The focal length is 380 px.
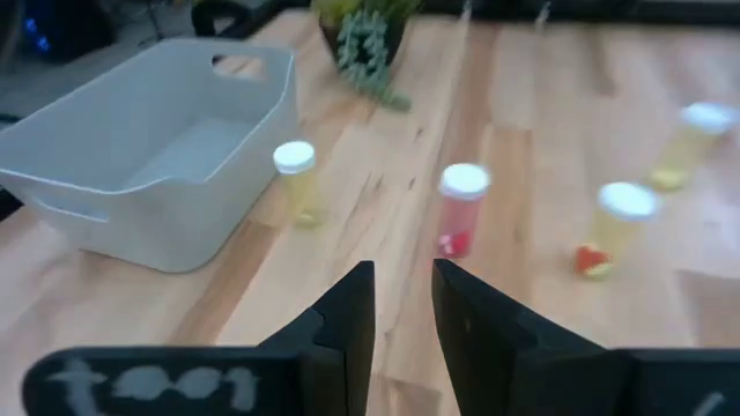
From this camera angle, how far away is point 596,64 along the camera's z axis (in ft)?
1.448

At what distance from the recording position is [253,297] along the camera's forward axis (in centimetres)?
24.1

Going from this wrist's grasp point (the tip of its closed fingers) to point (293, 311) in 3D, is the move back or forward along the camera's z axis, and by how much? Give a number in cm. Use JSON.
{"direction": "forward", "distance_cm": 12.3}

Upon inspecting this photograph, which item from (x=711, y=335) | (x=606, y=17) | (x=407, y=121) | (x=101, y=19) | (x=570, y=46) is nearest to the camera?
(x=711, y=335)

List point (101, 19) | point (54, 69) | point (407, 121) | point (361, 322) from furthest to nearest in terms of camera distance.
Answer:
point (101, 19), point (54, 69), point (407, 121), point (361, 322)

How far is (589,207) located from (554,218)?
0.032 meters

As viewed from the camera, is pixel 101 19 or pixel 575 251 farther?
pixel 101 19

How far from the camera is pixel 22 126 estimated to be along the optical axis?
9.98 inches

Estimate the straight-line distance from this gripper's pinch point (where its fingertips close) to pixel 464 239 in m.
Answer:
0.143

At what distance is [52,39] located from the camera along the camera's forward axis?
265.4 centimetres

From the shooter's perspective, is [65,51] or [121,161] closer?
[121,161]

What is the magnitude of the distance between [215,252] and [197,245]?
0.86 inches

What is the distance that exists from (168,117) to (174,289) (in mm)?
178

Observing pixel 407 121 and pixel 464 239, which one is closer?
pixel 464 239

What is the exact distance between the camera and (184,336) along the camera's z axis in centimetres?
22.3

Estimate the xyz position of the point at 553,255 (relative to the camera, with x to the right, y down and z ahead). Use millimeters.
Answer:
(122, 30, 253)

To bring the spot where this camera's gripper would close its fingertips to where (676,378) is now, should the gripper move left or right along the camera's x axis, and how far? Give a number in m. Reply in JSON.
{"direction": "right", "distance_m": 0.019}

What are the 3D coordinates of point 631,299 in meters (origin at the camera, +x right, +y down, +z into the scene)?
(0.158, 0.054, 0.227)

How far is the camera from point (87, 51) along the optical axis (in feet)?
9.106

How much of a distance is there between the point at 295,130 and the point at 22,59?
356.4 cm

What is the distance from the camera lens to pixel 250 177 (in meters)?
0.277

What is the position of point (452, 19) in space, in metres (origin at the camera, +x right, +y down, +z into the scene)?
(0.120, -0.291, 0.561)

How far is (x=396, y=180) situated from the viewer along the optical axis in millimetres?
313

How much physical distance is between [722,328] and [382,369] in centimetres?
19.5

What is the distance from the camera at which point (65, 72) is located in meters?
2.525

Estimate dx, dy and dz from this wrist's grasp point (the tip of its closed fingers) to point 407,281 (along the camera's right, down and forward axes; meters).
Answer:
(0.012, 0.026, 0.135)

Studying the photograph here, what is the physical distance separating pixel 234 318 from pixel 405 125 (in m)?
0.236
